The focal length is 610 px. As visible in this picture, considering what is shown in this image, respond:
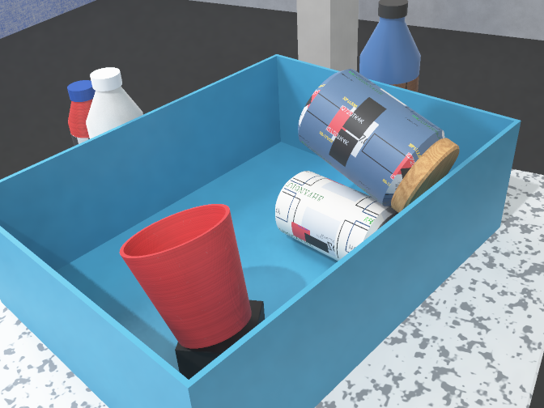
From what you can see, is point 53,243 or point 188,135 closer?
point 53,243

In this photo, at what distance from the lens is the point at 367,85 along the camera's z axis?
537 mm

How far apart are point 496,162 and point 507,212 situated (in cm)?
11.5

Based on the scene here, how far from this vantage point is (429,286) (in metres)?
0.549

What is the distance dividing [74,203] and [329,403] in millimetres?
309

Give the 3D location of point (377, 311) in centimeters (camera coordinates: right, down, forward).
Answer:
(8.3, 8.4, 48.6)

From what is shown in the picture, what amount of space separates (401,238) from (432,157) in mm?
77

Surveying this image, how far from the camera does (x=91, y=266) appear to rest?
60.9cm

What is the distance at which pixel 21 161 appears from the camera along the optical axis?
91.62 inches

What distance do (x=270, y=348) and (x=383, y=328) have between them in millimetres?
153

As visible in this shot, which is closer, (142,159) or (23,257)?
(23,257)

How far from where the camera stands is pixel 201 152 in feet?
2.303

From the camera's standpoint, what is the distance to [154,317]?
21.47 inches

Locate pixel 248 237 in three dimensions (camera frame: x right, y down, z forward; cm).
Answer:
(-2.5, 3.5, 63.7)

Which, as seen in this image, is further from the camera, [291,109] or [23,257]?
[291,109]

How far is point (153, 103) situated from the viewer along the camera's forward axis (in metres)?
2.704

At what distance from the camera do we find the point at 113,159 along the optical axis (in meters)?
0.611
